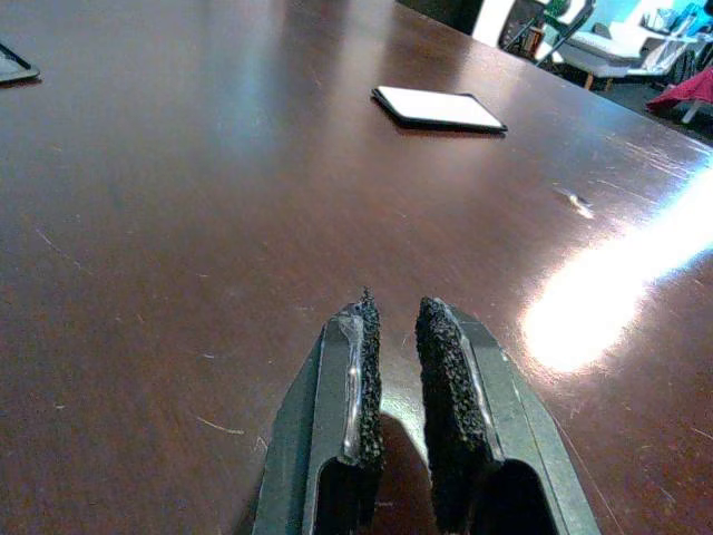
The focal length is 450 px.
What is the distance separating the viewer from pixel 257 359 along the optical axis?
129mm

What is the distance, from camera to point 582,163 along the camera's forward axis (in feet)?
1.08

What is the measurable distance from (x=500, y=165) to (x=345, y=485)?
258 millimetres

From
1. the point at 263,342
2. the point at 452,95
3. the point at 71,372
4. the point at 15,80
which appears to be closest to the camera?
the point at 71,372

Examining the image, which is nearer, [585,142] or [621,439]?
[621,439]

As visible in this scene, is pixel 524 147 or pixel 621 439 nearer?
pixel 621 439

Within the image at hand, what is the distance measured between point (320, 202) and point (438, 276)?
2.49 inches

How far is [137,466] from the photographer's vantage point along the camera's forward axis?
0.329ft

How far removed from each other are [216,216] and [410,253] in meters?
0.08

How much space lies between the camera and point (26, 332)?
11.9cm

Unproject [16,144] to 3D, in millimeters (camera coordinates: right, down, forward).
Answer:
(-140, -48, 183)

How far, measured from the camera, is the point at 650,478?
5.03 inches

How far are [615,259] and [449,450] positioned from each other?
0.633ft

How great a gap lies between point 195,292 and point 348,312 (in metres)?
0.07

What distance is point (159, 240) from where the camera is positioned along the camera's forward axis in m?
0.16

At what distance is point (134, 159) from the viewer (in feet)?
0.64

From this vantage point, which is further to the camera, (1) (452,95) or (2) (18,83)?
(1) (452,95)

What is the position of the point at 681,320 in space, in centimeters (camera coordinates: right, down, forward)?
(14.1, 2.6, 19.6)

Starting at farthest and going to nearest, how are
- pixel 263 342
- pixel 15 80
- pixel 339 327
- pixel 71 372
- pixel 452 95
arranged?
pixel 452 95
pixel 15 80
pixel 263 342
pixel 71 372
pixel 339 327

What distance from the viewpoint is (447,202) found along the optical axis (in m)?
0.23

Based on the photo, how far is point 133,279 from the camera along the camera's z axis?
0.14 metres

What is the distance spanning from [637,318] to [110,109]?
26.4 centimetres

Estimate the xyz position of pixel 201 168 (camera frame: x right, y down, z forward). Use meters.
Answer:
(-0.070, -0.042, 0.201)
